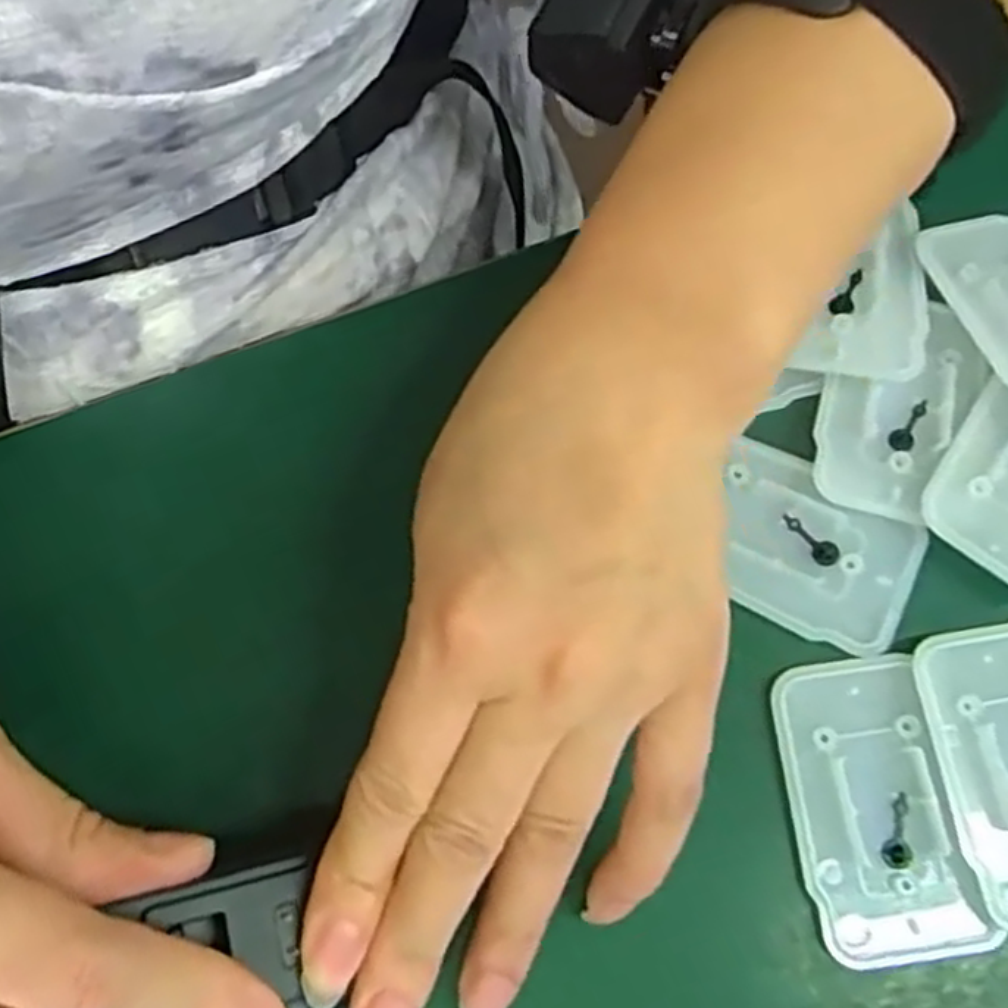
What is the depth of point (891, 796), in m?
0.229
